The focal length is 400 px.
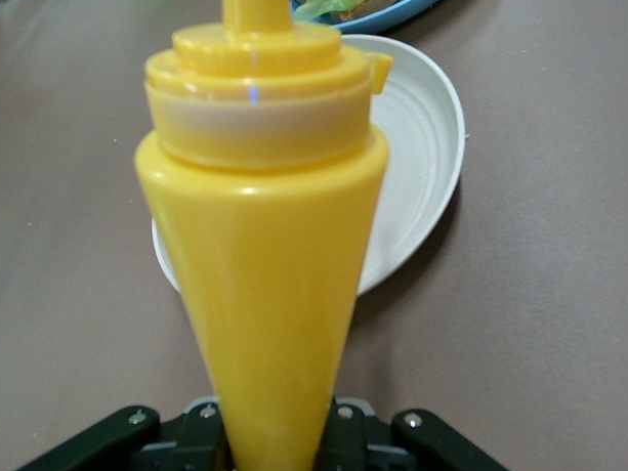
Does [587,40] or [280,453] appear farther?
[587,40]

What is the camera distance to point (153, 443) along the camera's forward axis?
0.104 metres

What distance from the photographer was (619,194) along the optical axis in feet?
0.592

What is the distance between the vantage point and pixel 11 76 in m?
0.545

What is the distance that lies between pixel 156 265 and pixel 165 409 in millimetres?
98

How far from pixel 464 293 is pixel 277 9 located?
15.5cm

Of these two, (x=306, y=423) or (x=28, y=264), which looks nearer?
(x=306, y=423)

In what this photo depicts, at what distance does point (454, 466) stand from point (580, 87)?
20.9 centimetres

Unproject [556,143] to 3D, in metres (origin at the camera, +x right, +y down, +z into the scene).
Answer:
(0.125, -0.047, 0.202)

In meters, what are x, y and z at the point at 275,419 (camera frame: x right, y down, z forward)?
(-0.010, 0.045, 0.096)

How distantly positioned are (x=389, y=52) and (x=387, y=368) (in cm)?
19.1

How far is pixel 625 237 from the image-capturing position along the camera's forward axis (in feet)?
0.565

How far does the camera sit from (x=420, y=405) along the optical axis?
0.176m

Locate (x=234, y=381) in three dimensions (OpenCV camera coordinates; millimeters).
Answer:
(-19, 34, 93)

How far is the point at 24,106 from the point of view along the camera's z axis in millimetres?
486

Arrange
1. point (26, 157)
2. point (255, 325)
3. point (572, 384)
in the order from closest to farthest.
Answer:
1. point (255, 325)
2. point (572, 384)
3. point (26, 157)

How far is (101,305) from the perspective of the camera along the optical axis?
28.4 centimetres

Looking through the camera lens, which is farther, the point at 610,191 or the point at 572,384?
the point at 610,191

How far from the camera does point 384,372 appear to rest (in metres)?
0.188

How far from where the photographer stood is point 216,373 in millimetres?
96

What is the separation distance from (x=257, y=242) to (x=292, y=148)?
1.8 cm

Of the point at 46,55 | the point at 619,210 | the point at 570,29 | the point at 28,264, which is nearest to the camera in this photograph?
the point at 619,210

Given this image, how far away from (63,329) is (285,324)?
10.92 inches
